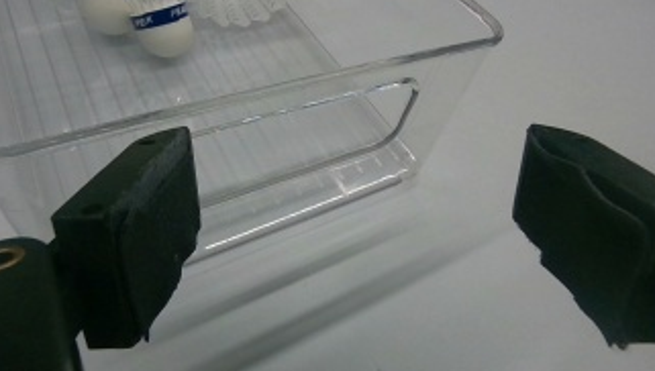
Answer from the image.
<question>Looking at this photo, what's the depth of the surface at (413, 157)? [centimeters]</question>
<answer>21.1 cm</answer>
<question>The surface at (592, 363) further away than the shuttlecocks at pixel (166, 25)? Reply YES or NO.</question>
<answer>NO</answer>
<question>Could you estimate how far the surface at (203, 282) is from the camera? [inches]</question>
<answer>6.1 in</answer>
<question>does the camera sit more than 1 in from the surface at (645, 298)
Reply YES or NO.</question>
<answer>YES</answer>
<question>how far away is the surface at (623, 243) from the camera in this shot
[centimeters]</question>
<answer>7.6 cm</answer>
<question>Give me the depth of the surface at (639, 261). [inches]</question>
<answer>2.9 in</answer>
